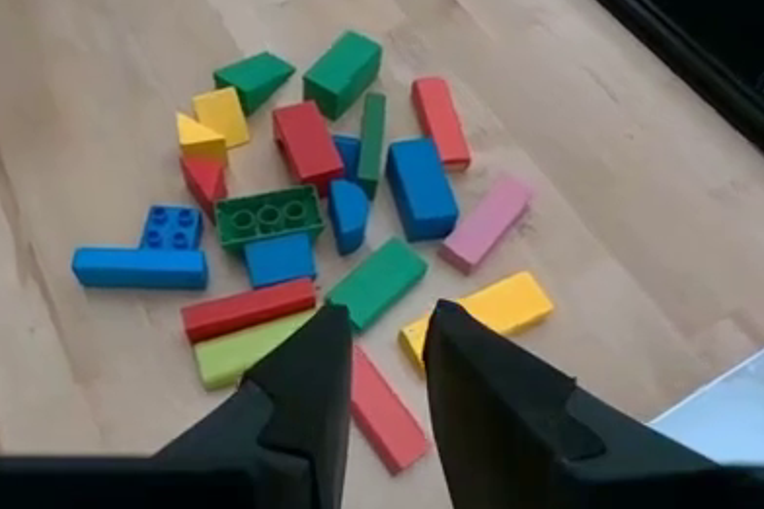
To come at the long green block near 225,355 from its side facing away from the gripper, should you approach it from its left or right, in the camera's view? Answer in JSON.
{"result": "left"}
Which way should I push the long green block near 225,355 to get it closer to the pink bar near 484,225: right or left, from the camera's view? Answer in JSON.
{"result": "right"}
